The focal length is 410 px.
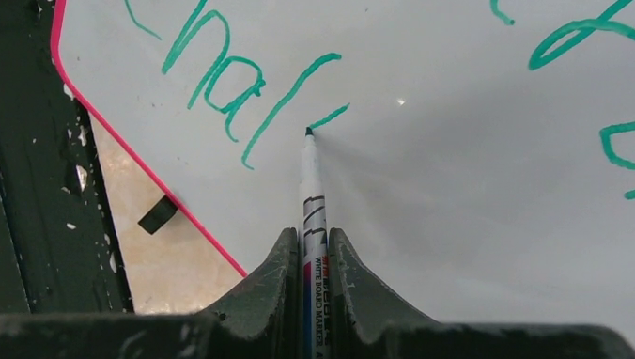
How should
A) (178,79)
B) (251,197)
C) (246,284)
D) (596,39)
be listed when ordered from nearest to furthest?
(246,284) < (596,39) < (178,79) < (251,197)

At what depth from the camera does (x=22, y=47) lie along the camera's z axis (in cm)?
28.3

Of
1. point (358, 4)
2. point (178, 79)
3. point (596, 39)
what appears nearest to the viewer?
point (596, 39)

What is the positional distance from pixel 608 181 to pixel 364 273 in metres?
0.096

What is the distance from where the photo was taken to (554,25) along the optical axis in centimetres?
12.0

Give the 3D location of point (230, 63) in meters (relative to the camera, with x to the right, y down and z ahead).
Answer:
(-0.040, -0.053, 0.187)

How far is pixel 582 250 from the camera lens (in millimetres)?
150

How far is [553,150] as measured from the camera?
13.7 cm

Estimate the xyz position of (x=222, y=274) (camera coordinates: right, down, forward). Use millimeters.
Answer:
(-71, 71, 304)

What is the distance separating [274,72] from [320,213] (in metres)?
0.071

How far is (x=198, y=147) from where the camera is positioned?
0.231 metres

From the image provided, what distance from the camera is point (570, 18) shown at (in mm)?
117

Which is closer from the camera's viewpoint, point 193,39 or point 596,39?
point 596,39

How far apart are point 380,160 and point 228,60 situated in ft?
0.272

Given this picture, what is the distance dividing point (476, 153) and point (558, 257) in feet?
0.175

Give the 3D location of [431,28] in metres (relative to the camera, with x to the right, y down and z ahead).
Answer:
(0.039, -0.051, 0.137)

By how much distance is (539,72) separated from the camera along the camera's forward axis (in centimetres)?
12.8

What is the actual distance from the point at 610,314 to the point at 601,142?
0.076 metres

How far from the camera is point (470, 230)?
17.0 centimetres

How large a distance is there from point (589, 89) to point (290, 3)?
4.29 inches

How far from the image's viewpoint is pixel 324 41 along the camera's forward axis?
15.9cm

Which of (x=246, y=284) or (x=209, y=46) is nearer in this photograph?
(x=246, y=284)

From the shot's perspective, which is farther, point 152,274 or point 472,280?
point 152,274
